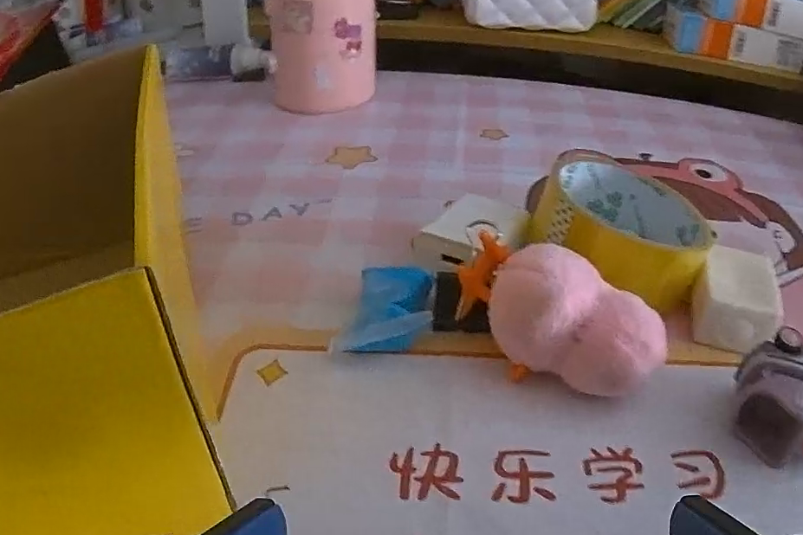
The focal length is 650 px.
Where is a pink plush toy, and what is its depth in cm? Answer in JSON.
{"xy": [557, 319], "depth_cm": 25.2}
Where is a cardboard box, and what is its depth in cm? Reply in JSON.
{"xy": [735, 3], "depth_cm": 53.3}
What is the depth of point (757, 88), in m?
0.584
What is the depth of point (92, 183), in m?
0.304
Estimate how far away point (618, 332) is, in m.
0.253
